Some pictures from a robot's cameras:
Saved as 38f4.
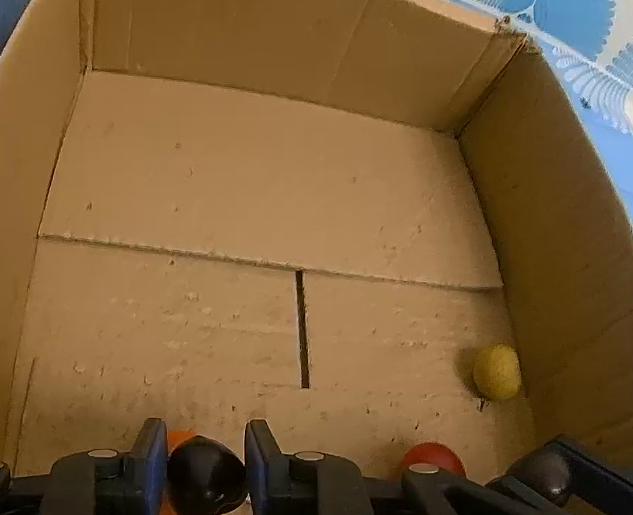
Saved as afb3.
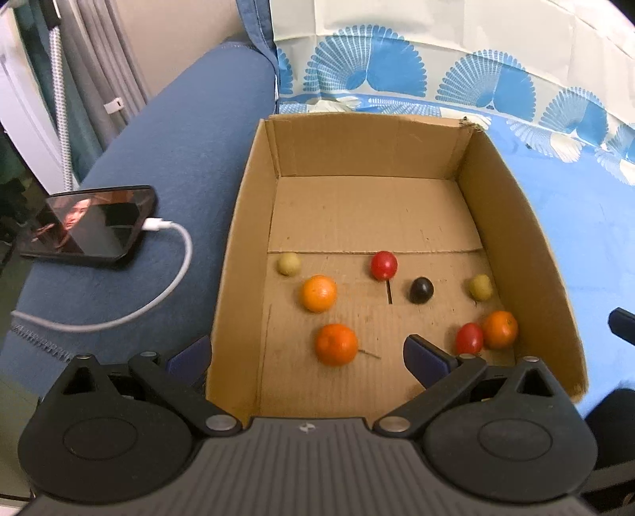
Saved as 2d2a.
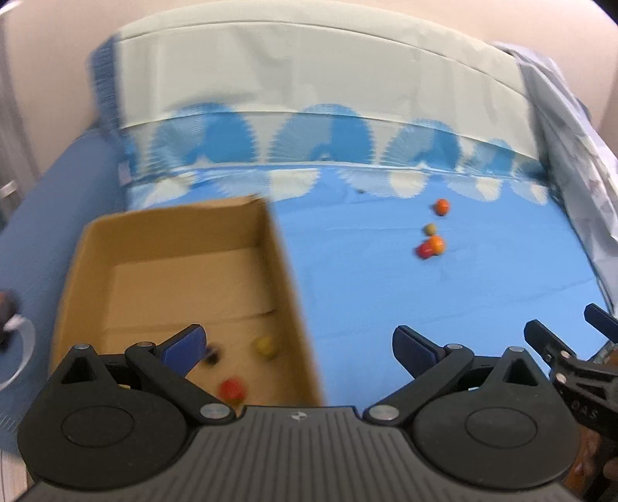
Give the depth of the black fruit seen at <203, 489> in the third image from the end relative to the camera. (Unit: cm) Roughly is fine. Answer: About 13cm
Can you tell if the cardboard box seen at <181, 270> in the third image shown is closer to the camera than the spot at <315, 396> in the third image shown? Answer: No
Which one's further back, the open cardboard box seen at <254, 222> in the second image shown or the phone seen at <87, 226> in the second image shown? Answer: The open cardboard box
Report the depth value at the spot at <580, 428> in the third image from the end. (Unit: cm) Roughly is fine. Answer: About 23cm
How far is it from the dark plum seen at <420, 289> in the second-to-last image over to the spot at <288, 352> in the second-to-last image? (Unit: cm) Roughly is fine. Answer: About 15cm
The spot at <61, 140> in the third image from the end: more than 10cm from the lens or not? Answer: Yes
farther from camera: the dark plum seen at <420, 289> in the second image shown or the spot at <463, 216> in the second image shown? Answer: The spot at <463, 216> in the second image shown
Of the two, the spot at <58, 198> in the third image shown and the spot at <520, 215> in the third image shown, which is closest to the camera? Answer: The spot at <58, 198> in the third image shown
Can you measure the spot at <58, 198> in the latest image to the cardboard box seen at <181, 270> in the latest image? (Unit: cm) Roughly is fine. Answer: About 27cm
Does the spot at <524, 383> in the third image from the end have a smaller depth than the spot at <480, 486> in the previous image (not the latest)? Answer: No
